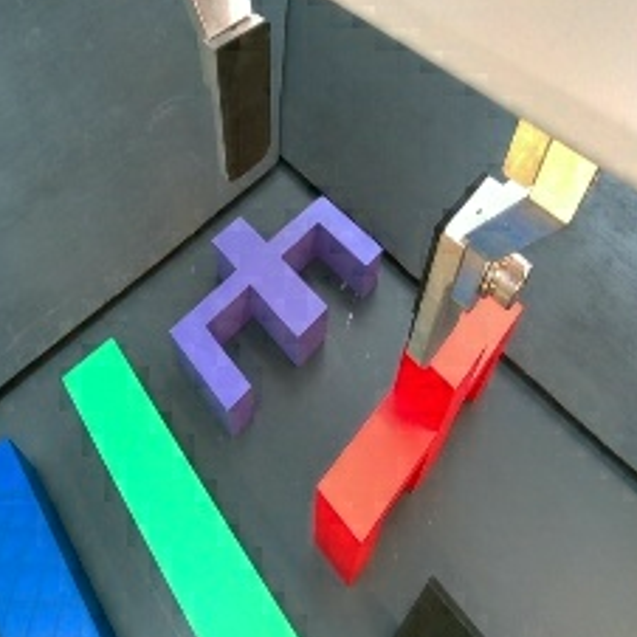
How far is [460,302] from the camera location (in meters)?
0.118

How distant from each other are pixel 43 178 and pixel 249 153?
24.4cm

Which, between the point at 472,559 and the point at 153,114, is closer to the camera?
the point at 472,559

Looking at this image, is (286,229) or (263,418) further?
(286,229)

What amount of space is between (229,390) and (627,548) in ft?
0.853

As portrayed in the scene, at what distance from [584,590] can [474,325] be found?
147 mm

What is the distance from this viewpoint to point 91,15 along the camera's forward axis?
32.9cm

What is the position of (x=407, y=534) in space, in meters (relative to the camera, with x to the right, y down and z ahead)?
(0.056, 0.102, 0.279)

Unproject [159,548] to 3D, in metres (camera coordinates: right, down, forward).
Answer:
(-0.086, 0.093, 0.233)

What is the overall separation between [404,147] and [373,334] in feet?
0.404

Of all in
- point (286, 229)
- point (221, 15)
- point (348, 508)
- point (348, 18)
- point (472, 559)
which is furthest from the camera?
point (348, 18)

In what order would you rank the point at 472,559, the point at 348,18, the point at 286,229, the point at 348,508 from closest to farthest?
the point at 348,508 → the point at 472,559 → the point at 286,229 → the point at 348,18

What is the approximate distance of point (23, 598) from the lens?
8.58 inches

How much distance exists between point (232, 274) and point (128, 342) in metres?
0.092

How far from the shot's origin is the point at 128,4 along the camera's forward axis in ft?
1.127

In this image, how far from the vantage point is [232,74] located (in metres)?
0.134

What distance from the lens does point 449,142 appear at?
0.356 m

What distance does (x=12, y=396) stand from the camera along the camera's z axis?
31.1 cm

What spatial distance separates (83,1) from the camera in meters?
0.325

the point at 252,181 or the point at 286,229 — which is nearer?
the point at 286,229

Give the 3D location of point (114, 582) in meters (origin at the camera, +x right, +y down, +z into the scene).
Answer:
(-0.123, 0.119, 0.258)

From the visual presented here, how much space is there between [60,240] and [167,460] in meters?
0.165

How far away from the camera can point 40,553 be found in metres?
0.228
